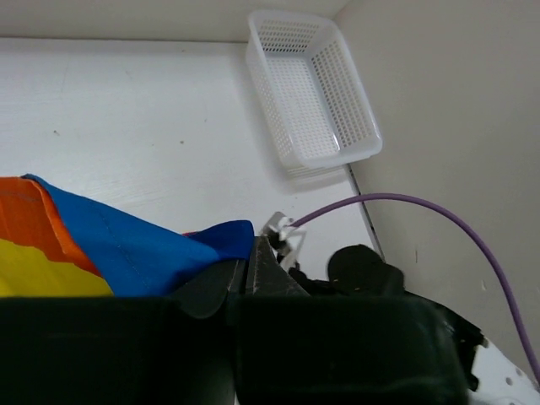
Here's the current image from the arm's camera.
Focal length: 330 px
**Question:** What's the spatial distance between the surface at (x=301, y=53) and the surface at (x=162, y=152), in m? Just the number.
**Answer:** 0.465

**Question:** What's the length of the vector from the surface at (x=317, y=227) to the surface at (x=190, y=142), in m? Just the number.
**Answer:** 0.332

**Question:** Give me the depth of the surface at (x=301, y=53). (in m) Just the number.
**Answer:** 0.838

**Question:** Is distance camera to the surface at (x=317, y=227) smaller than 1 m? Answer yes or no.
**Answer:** Yes.

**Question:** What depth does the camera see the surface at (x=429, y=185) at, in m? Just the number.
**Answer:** 0.722

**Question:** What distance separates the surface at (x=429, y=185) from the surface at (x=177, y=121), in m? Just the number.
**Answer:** 0.550

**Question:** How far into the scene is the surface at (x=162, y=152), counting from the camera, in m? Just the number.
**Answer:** 0.606

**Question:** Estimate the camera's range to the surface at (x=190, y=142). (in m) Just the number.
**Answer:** 0.639

